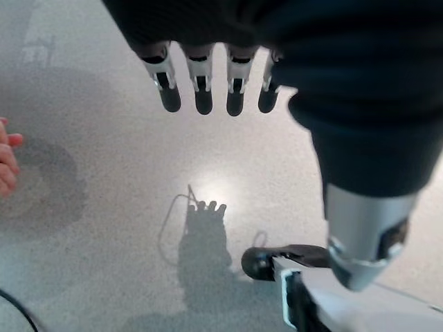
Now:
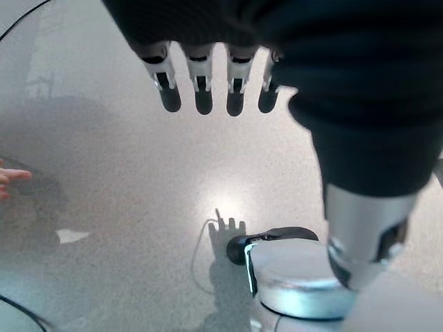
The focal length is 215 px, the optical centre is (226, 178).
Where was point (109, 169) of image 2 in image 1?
[110, 153]
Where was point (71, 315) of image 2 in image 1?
[56, 308]
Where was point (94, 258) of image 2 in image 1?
[86, 250]
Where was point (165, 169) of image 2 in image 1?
[172, 161]
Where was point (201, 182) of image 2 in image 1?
[209, 180]
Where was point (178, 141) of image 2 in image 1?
[188, 133]
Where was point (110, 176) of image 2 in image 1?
[110, 161]
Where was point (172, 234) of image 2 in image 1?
[172, 233]
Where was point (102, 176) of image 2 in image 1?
[101, 161]
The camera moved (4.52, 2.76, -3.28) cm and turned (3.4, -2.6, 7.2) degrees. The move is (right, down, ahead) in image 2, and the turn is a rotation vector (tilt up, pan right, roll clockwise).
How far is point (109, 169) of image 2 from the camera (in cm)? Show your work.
In image 1: (110, 153)
Lens distortion: small
Corrected for the turn = (110, 153) rotated by (-3.4, 2.6, -7.2) degrees = (121, 180)
Shift in x = 121 - 109 = 12 px
Pixels from centre = 121 - 226 = -105 px
Depth = (focal length * move right - pixels from centre * move ahead) / shift = (215 * 4.52 - (-105) * (-3.28)) / 12 = (971.8 - 344.4) / 12 = 627.4 / 12 = 52.3 cm
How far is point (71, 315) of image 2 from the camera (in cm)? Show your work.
In image 1: (56, 308)
Lens distortion: small
Corrected for the turn = (56, 308) rotated by (-3.4, 2.6, -7.2) degrees = (83, 342)
Shift in y = 342 - 315 = 27 px
Pixels from centre = 342 - 178 = 164 px
Depth = (focal length * move down - pixels from centre * move ahead) / shift = (215 * 2.76 - 164 * (-3.28)) / 27 = (593.4 - (-537.92)) / 27 = 1131.32 / 27 = 41.9 cm
